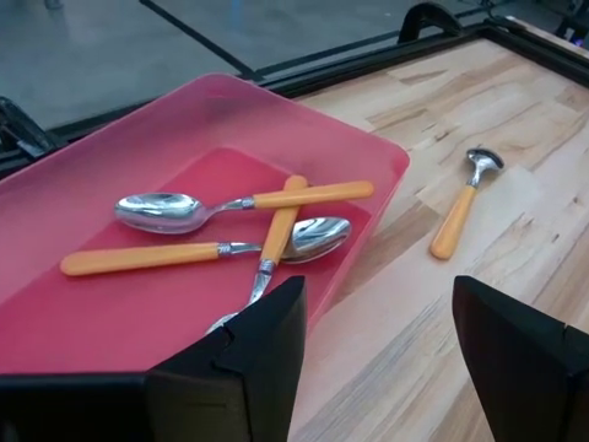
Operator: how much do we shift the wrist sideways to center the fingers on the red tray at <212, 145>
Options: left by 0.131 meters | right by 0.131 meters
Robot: left by 0.131 meters
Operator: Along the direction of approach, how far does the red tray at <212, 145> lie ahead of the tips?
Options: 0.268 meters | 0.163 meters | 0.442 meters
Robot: 0.268 meters
